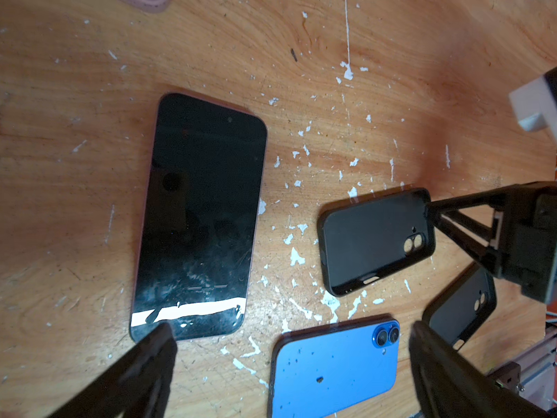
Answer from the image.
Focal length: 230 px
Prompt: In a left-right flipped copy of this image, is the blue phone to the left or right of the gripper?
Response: left

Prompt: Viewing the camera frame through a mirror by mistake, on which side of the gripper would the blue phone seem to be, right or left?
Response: left

